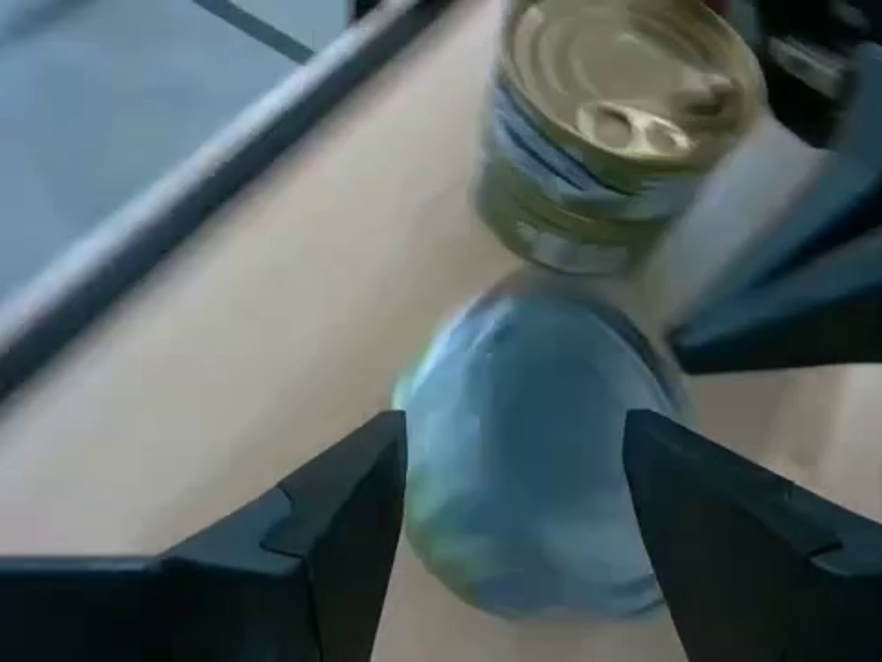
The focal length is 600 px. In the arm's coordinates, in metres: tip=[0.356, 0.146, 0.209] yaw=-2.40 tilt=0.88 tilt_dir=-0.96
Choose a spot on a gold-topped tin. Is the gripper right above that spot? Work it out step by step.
Gold-topped tin: pixel (623, 127)
Spot straight below the gripper: (421, 589)
Error right in the image: about 0.041 m
Error up in the image: about 0.108 m
Image right, in the arm's axes = (cos(yaw), sin(yaw)) = (cos(-2.40), sin(-2.40)) = (-0.737, -0.675)
Image up, in the arm's axes = (-sin(yaw), cos(yaw)) = (0.675, -0.737)
Move = error right * image right + error up * image up = 0.041 * (-0.737, -0.675) + 0.108 * (0.675, -0.737) = (0.043, -0.107) m
New position = tip + move = (0.356, 0.146) + (0.043, -0.107) = (0.399, 0.039) m
Distance to move = sqrt(0.043^2 + (-0.107)^2) = 0.115 m
Lined up (within 0.02 m)? 0.115 >= 0.02, so no
